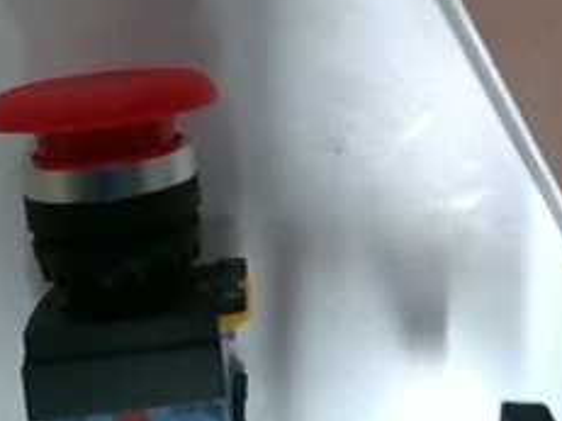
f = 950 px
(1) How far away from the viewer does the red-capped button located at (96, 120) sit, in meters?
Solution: About 0.152 meters
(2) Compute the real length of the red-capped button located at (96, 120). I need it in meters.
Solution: About 0.034 meters
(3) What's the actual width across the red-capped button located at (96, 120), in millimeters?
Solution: About 16 millimeters
